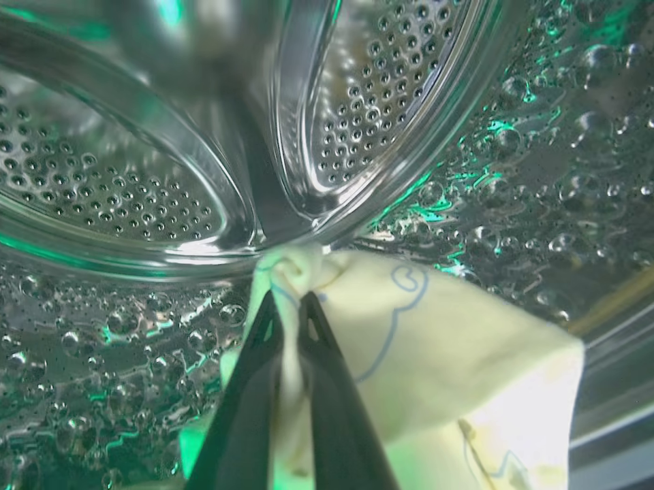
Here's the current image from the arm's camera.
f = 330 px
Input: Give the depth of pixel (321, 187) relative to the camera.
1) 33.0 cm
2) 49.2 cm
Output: 1
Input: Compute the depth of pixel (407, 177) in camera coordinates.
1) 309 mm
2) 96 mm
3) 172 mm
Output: 1
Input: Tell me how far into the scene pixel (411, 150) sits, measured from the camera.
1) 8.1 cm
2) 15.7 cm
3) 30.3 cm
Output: 3
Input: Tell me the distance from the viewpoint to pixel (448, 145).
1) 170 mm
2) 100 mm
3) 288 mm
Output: 3
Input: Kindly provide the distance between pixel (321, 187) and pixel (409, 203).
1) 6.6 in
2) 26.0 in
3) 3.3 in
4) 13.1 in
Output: 3
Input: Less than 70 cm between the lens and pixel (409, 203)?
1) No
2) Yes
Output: 2
